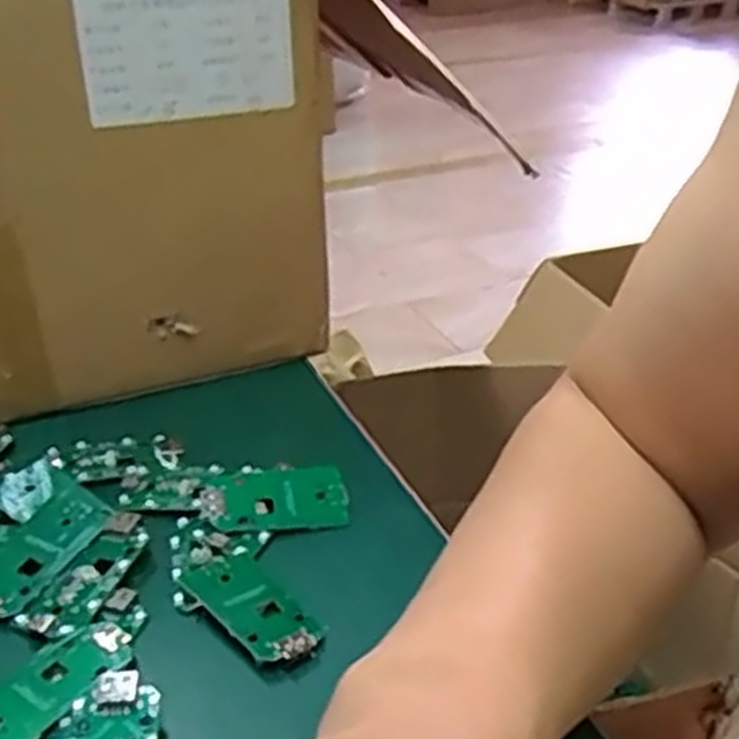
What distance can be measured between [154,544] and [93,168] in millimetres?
178

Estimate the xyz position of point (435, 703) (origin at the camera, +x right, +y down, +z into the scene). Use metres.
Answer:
(0.014, 0.070, 0.200)

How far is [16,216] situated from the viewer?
0.450 metres

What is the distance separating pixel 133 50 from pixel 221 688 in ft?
0.922

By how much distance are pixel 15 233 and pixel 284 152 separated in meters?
0.137

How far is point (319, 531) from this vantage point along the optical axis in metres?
0.416

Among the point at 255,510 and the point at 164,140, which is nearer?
the point at 255,510

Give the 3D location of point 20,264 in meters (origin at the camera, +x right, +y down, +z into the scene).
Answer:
(-0.164, -0.049, 0.459)

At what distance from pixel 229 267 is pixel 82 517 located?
159 millimetres

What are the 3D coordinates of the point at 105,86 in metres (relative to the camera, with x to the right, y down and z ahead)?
(-0.118, -0.127, 0.438)

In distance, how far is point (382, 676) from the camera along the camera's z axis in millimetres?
216

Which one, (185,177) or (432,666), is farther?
(185,177)

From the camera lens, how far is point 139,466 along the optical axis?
0.456 metres

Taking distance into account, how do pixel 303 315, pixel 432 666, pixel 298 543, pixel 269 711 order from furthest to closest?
pixel 303 315 > pixel 298 543 > pixel 269 711 > pixel 432 666

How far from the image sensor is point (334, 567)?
0.395 metres

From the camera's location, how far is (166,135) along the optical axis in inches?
18.19

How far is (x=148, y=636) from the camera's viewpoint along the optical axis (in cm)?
36.0

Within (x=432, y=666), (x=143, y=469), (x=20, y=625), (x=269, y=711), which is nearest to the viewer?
(x=432, y=666)

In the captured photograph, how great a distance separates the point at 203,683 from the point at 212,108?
271 millimetres

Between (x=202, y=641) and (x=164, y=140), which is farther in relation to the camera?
(x=164, y=140)

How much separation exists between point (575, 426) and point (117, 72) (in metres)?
0.265

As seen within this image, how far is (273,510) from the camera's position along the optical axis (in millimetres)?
421

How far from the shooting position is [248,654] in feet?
1.149
